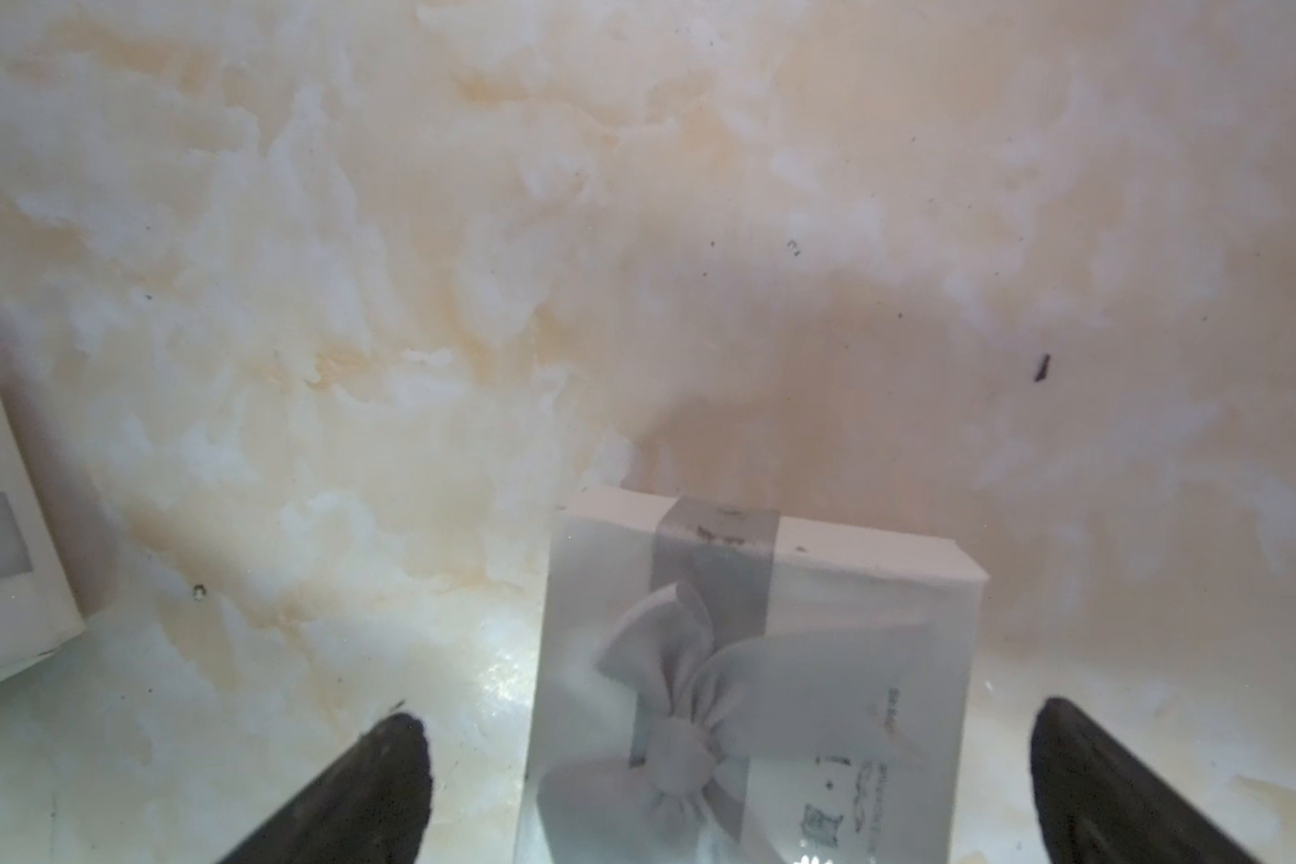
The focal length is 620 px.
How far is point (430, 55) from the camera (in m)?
0.153
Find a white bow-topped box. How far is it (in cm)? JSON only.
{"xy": [749, 720], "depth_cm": 9.8}
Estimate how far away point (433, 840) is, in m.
0.147
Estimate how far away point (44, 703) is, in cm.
15.9
